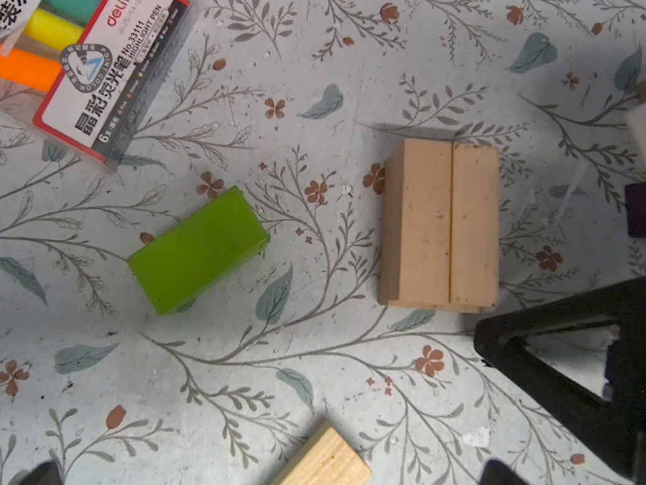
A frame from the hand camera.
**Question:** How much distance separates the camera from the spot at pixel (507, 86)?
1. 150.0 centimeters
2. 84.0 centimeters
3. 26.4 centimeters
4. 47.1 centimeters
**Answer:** 3

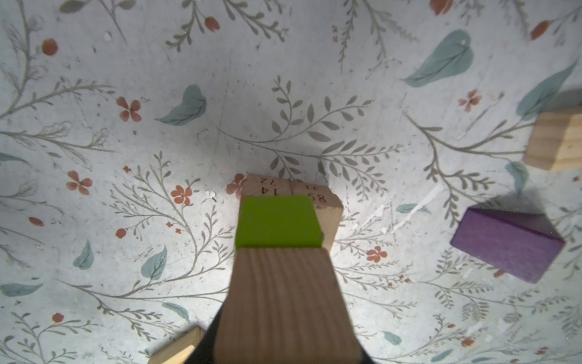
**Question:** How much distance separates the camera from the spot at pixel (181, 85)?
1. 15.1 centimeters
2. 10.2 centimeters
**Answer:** 2

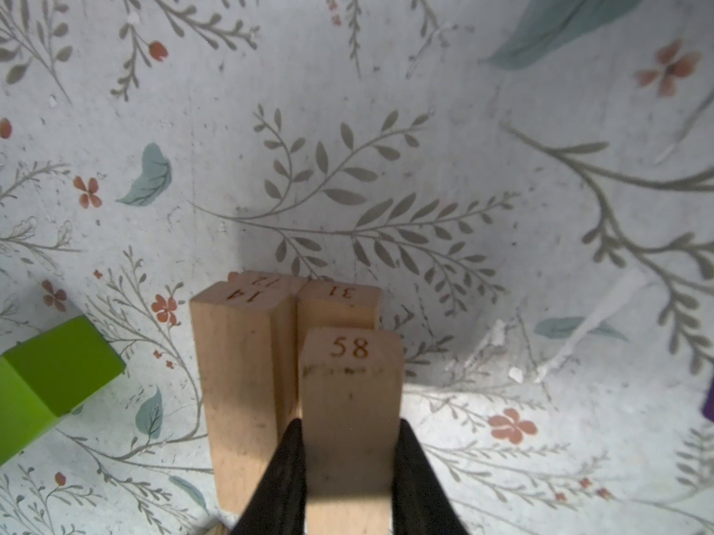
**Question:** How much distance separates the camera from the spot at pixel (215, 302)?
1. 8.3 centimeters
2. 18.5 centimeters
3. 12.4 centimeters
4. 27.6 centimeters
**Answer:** 1

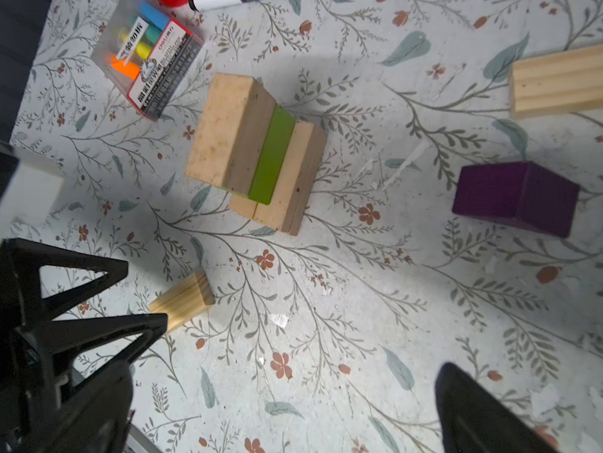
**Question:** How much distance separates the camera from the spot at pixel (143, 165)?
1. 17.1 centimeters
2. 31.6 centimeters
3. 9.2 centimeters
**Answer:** 2

